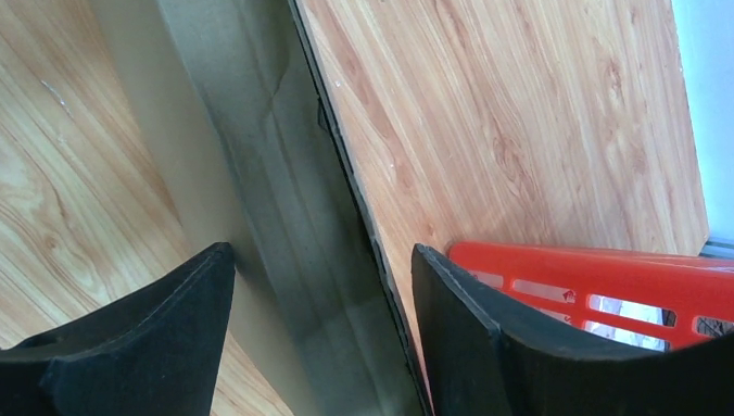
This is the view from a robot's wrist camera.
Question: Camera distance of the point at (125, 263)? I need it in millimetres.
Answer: The point at (125, 263) sits about 220 millimetres away.

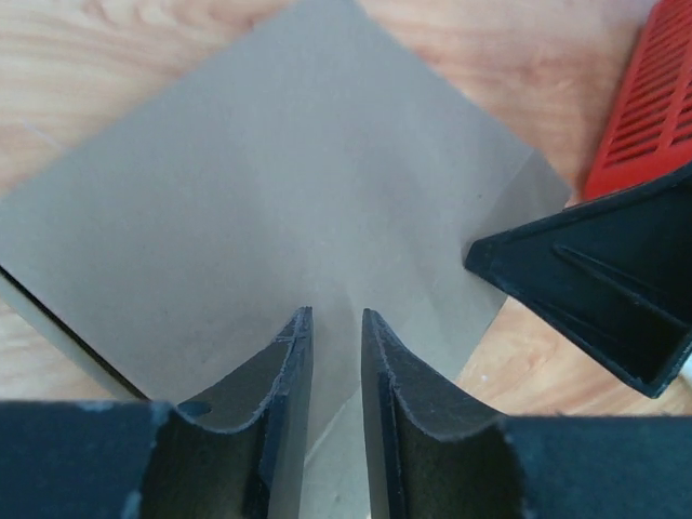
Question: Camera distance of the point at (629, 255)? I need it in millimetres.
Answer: The point at (629, 255) sits about 146 millimetres away.

